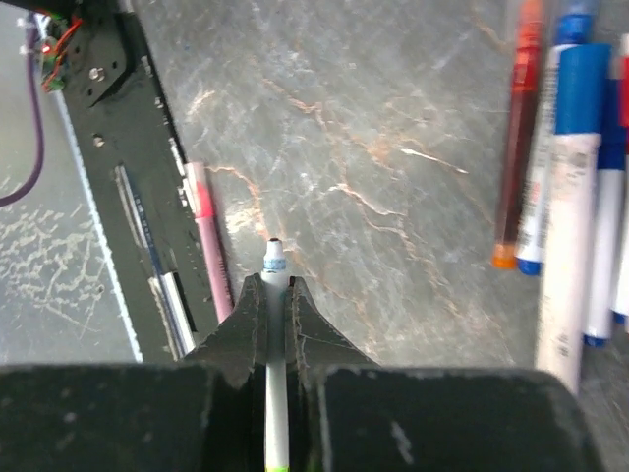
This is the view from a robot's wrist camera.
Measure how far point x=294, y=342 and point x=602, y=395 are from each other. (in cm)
about 16.5cm
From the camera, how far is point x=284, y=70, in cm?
about 25.1cm
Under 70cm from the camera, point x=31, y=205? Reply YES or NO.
YES
